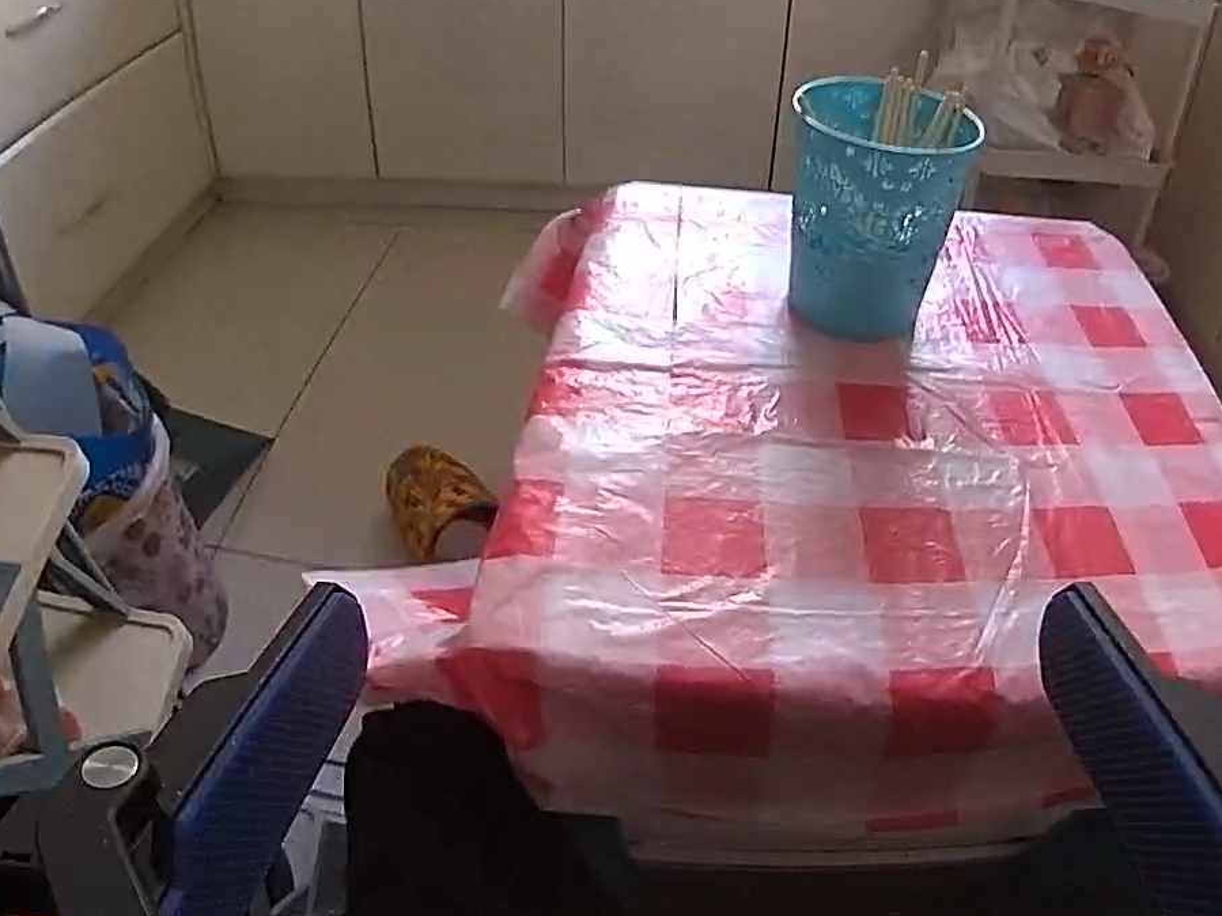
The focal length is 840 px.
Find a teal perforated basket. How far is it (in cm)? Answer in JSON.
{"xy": [874, 211], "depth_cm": 52.8}
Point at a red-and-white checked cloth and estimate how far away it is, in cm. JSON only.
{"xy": [775, 561], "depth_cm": 43.2}
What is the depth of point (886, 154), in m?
0.499
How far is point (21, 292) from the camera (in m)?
0.654
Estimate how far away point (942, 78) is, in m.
1.124
